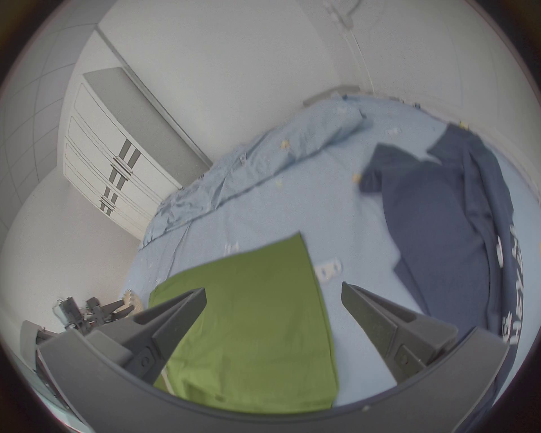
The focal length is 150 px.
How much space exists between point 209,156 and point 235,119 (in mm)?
502

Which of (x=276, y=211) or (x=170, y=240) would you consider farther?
(x=170, y=240)

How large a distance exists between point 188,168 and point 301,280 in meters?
1.464

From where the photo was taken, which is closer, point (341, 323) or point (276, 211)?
point (341, 323)

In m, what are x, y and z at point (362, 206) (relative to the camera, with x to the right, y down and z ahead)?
(0.164, -0.019, 0.232)

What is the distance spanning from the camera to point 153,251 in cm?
69.1

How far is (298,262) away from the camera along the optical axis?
0.233m

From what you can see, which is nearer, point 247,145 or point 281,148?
point 281,148

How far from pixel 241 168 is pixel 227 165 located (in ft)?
0.420

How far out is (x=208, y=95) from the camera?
101.9 centimetres

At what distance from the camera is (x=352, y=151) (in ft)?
1.094

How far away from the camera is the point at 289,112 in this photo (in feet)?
3.773

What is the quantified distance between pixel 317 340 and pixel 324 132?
487 mm

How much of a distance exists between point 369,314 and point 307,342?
14.3 centimetres

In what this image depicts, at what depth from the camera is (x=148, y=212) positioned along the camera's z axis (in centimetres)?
136.8

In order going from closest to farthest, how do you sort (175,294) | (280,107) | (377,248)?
(377,248) → (175,294) → (280,107)

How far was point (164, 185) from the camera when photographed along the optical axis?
113.3 centimetres

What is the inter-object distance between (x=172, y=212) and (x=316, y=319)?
836 millimetres

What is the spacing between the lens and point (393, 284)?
14.0cm

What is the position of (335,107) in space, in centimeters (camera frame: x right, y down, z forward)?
(23.2, -38.4, 41.3)

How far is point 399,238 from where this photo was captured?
16.2cm

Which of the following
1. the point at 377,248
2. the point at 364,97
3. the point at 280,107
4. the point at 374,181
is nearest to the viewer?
the point at 377,248

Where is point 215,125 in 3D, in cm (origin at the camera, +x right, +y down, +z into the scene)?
(-53.0, -88.7, 123.8)
